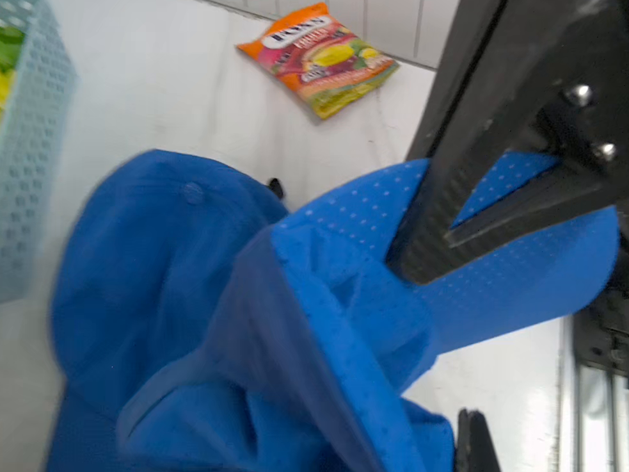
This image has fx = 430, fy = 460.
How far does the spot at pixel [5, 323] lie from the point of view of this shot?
15.6 inches
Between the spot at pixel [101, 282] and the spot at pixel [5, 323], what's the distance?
4.6 inches
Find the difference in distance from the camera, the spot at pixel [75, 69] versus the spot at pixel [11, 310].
5.0 inches
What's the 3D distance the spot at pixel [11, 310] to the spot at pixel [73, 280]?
4.2 inches
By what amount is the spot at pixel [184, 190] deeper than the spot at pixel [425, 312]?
7.7 inches
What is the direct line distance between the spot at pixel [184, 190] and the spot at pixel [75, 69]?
11.7 inches
